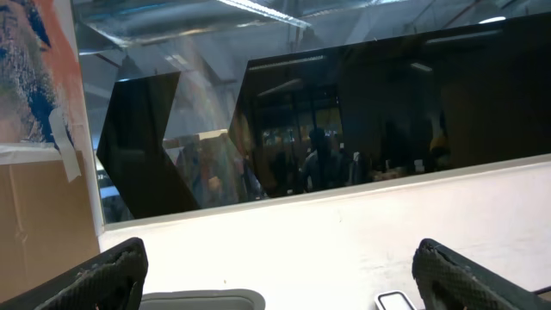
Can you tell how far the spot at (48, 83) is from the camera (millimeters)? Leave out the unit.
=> 733
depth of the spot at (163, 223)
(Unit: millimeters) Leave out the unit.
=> 832
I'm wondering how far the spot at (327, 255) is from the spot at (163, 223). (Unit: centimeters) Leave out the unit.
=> 49.5
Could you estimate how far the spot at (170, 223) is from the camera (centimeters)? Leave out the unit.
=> 83.0
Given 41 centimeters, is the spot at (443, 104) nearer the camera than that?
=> no
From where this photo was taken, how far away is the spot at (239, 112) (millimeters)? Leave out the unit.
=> 847
